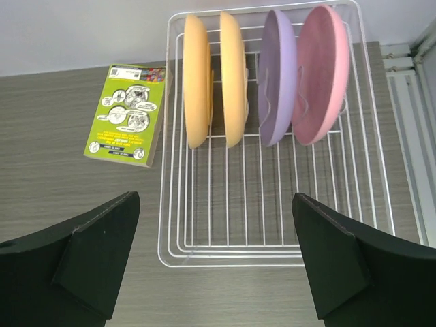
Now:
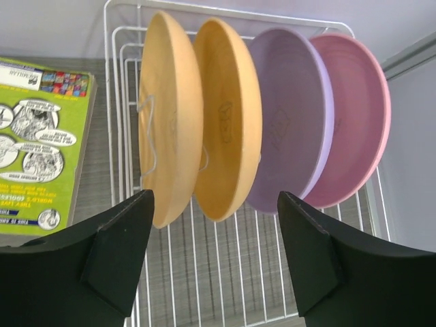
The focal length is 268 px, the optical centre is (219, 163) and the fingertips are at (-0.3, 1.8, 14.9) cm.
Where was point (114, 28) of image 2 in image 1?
[178, 35]
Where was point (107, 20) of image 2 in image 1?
[173, 31]
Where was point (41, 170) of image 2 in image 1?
[137, 125]
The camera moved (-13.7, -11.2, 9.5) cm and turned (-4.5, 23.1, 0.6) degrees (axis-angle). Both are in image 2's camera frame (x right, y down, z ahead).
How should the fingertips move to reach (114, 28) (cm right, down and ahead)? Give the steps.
In image 1: (178, 35)
Lens distortion: small
With the camera's turn undone = (178, 35) rotated by (4.5, -23.1, -0.6) degrees = (46, -16)
Shift in x = 46 − 114 = -68 px
Pixels from centre = 46 − 219 = -173 px
Depth = (focal length × move right − pixels from centre × move ahead) ÷ shift = (268 × (-13.7) − (-173) × 9.5) ÷ (-68) = (-3671.6 − (-1643.5)) ÷ (-68) = -2028.1 ÷ (-68) = 29.8 cm
Right of the camera ≈ -11.8 cm
Down from the camera ≈ -15.2 cm
Offset = (right, down, depth) − fingertips = (-11.8, -15.2, 29.8) − (-0.3, 1.8, 14.9) = (-11.5, -17.0, 14.9) cm
Would the fingertips close on that exact spot? no
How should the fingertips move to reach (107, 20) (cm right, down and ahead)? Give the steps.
In image 1: (173, 31)
Lens distortion: small
With the camera's turn undone = (173, 31) rotated by (4.5, -23.1, -0.6) degrees = (38, -22)
Shift in x = 38 − 107 = -69 px
Pixels from centre = 38 − 219 = -181 px
Depth = (focal length × move right − pixels from centre × move ahead) ÷ shift = (268 × (-13.7) − (-181) × 9.5) ÷ (-69) = (-3671.6 − (-1719.5)) ÷ (-69) = -1952.1 ÷ (-69) = 28.3 cm
Right of the camera ≈ -12.0 cm
Down from the camera ≈ -15.3 cm
Offset = (right, down, depth) − fingertips = (-12.0, -15.3, 28.3) − (-0.3, 1.8, 14.9) = (-11.7, -17.1, 13.4) cm
Would the fingertips close on that exact spot? no
